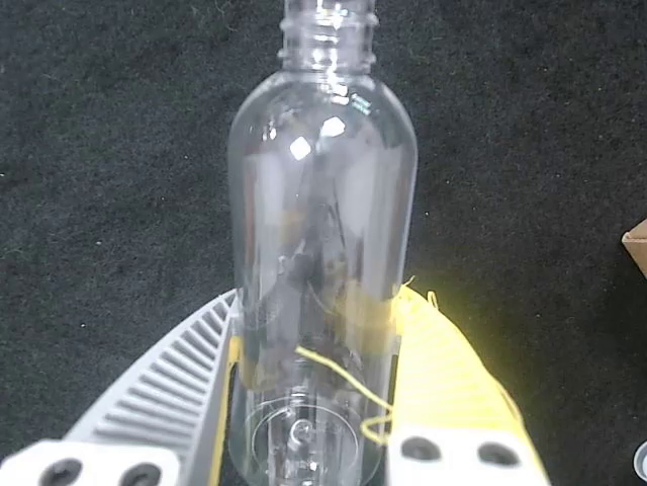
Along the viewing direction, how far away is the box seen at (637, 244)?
Close to 0.179 m.
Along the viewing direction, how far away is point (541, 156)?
Close to 0.183 m.
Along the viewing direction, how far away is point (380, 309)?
Close to 0.111 m.
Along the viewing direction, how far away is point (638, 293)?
Close to 0.185 m.
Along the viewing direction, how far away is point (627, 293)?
Close to 0.185 m.
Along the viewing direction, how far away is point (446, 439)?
Close to 0.079 m.
